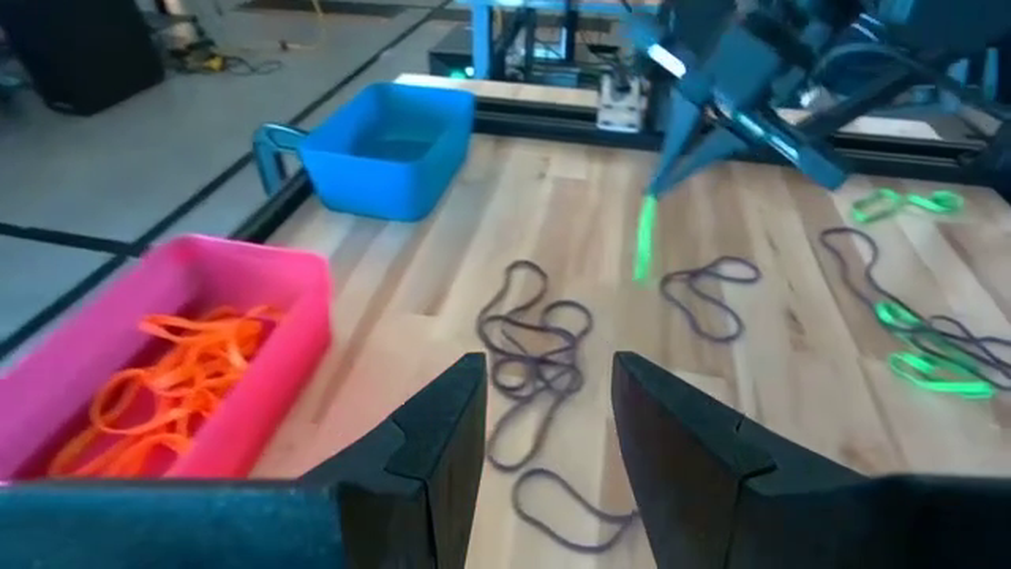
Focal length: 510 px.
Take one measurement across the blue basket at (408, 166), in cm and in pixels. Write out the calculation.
Real size: about 16.2 cm
Edges: (303, 141), (463, 159)
Size in the image = sqrt((463 - 303)^2 + (159 - 141)^2) = 161 px
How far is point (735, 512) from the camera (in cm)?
6.1
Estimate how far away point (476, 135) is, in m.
0.65
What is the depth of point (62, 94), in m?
2.68
